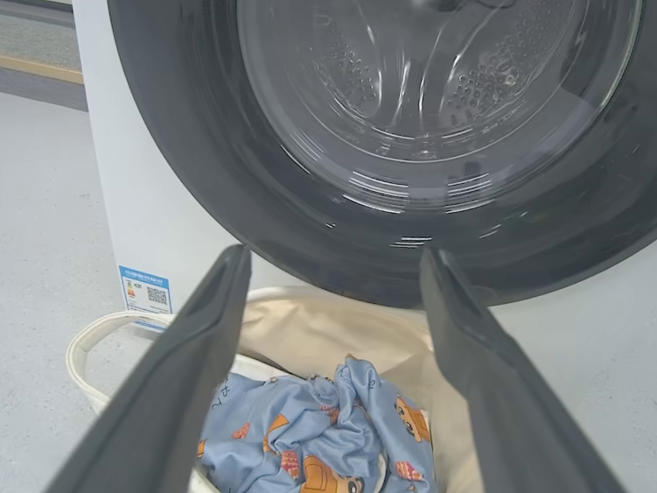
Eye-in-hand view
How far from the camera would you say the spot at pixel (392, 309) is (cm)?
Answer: 49.3 centimetres
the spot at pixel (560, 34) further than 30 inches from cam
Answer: nope
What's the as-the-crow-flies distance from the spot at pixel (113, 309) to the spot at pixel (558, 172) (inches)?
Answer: 26.3 inches
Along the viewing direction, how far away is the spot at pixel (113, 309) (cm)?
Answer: 70.6 centimetres
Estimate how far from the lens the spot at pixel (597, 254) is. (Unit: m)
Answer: 0.371 metres
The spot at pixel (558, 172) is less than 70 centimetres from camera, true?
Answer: yep
